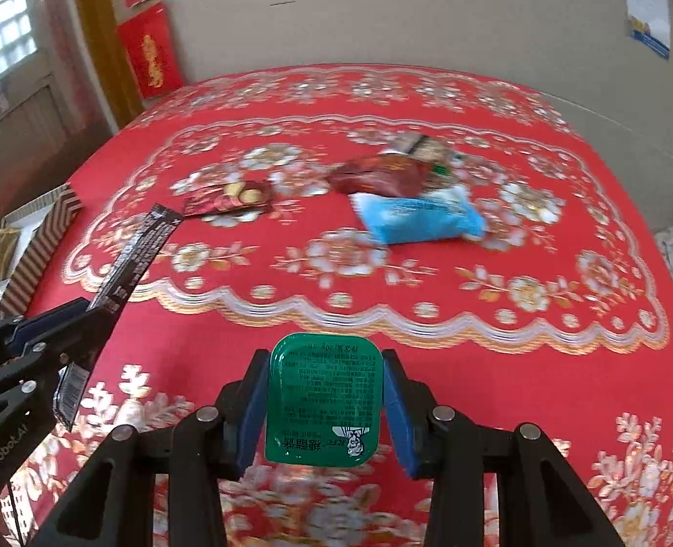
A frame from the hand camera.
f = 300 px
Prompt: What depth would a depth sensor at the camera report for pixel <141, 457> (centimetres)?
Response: 5.7

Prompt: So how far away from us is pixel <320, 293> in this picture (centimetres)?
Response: 17.5

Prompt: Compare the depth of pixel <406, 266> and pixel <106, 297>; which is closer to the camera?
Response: pixel <106, 297>

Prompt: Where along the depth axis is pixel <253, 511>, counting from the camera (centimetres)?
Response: 10.2

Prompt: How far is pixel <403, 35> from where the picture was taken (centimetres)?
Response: 44.7

